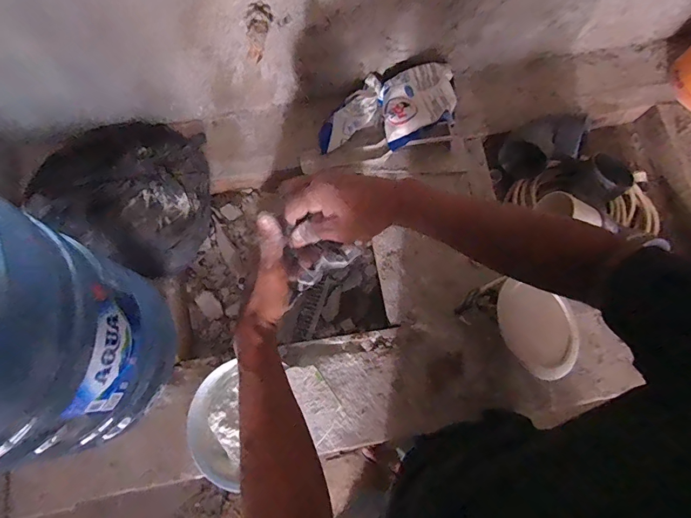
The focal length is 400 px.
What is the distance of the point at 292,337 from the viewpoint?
65.5 centimetres

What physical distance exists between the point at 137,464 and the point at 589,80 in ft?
3.264

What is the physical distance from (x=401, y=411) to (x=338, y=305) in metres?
0.198

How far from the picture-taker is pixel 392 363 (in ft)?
2.013

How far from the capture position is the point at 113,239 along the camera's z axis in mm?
604

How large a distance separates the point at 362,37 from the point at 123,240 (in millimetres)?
481

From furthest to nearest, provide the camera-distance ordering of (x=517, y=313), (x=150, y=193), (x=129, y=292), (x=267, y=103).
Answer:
1. (x=267, y=103)
2. (x=150, y=193)
3. (x=517, y=313)
4. (x=129, y=292)

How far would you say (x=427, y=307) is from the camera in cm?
64.0

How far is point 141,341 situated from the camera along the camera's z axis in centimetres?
49.0

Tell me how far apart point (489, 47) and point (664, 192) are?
0.412 meters

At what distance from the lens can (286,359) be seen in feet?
2.027

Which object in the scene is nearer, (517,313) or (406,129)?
(517,313)

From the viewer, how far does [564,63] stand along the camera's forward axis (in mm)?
747

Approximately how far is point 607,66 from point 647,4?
0.334ft

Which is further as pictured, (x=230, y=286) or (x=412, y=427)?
(x=230, y=286)

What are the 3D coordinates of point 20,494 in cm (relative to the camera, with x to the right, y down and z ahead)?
(-45.2, 32.8, 55.8)

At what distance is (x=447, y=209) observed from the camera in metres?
0.400

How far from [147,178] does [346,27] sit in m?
0.386

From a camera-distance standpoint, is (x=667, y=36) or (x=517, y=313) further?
(x=667, y=36)

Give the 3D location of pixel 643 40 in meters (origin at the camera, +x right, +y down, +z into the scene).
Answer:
(0.552, -0.406, 0.743)

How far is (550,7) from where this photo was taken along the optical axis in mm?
638

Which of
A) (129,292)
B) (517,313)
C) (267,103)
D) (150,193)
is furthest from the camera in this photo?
(267,103)

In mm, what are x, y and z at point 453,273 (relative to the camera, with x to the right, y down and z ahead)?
(177, 24, 654)
